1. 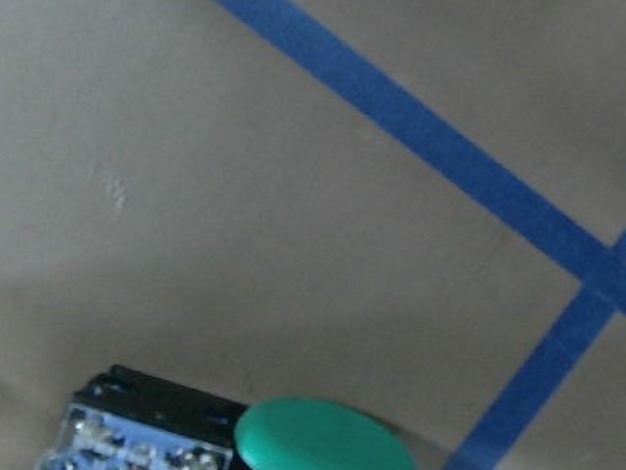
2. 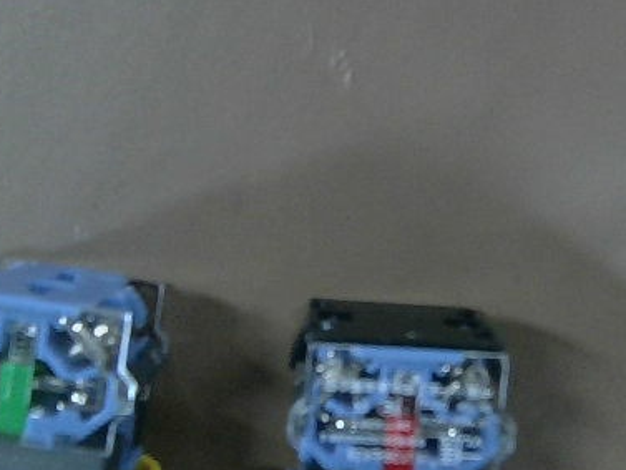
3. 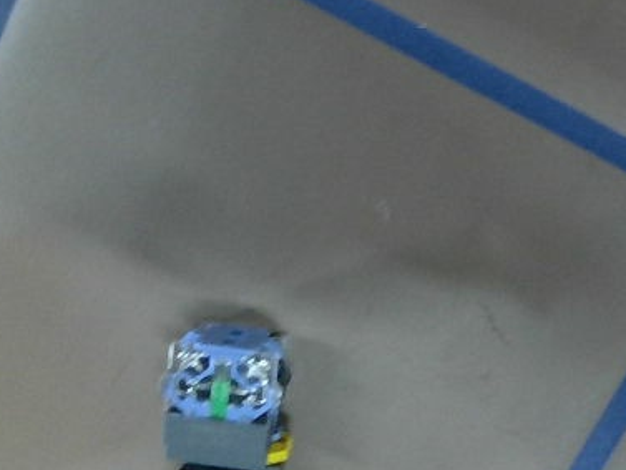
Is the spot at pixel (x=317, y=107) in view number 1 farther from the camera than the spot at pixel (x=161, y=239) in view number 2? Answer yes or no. Yes
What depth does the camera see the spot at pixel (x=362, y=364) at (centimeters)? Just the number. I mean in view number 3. 25
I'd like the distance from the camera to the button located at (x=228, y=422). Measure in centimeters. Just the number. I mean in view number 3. 23
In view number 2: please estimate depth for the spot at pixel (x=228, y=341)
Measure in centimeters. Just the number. 15
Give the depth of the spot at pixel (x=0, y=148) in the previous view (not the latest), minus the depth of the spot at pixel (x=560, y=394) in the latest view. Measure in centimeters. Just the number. -10
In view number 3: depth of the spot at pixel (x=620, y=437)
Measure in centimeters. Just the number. 25
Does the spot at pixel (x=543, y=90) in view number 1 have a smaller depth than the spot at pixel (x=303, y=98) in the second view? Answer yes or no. No
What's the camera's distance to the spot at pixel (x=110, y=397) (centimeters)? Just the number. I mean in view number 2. 12
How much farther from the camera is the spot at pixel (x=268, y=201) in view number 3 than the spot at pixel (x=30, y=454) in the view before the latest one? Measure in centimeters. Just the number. 13
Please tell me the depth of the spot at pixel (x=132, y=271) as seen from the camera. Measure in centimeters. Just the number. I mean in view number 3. 26
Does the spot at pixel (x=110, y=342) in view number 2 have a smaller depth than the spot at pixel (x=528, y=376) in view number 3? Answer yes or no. Yes
